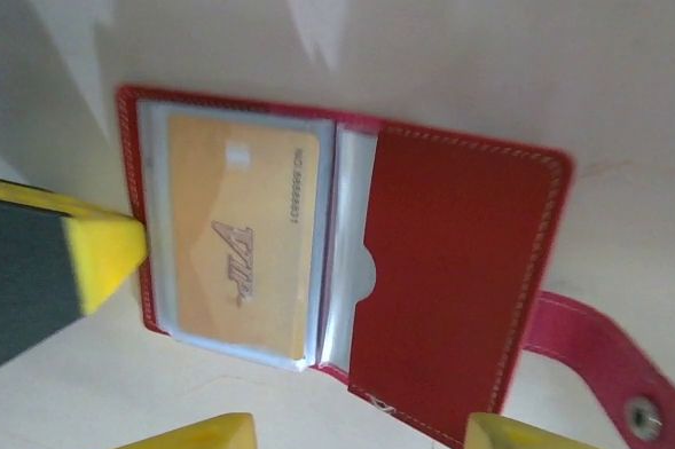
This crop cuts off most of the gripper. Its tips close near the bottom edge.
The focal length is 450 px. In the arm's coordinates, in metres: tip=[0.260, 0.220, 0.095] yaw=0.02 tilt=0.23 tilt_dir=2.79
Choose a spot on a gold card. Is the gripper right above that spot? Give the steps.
Gold card: at (241, 178)
Going straight down, the gripper lands at: (403, 303)
Error right in the picture ~ -0.056 m
Error up in the picture ~ 0.040 m
Picture right, in the arm's axes = (cos(yaw), sin(yaw)) = (cos(0.02), sin(0.02)) = (1.000, 0.020)
Picture up, in the arm's axes = (-sin(yaw), cos(yaw)) = (-0.020, 1.000)
Move = error right * picture right + error up * picture up = -0.056 * (1.000, 0.020) + 0.040 * (-0.020, 1.000) = (-0.057, 0.039) m
New position = tip + move = (0.260, 0.220) + (-0.057, 0.039) = (0.203, 0.259) m
Distance to move = sqrt((-0.057)**2 + 0.039**2) = 0.069 m
Lined up (within 0.02 m)? 0.069 >= 0.02, so no
